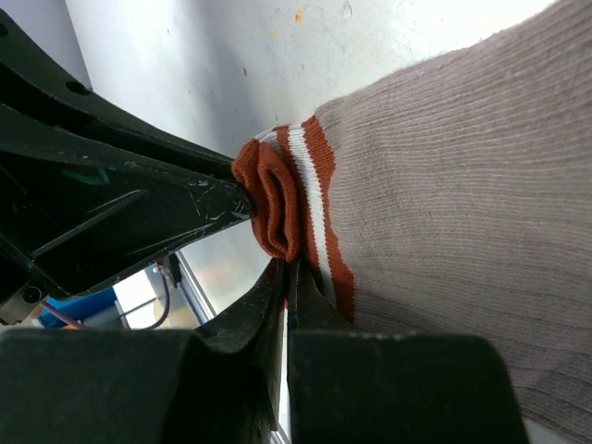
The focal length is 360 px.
checking depth order, the spot at (233, 415) or the spot at (344, 327) nearer the camera?
The spot at (233, 415).

checking depth order, the spot at (342, 30) or the spot at (42, 82) nearer the camera?
The spot at (342, 30).

checking depth order, the spot at (91, 75) or the spot at (262, 326) nearer the camera?
The spot at (262, 326).

